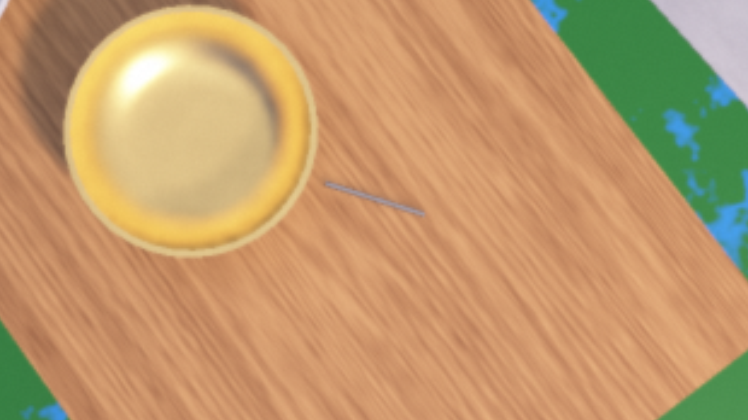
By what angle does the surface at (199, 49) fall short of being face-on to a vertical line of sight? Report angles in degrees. 39
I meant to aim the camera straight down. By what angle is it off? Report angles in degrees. 6
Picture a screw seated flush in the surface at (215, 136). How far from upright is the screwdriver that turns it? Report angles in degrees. 0
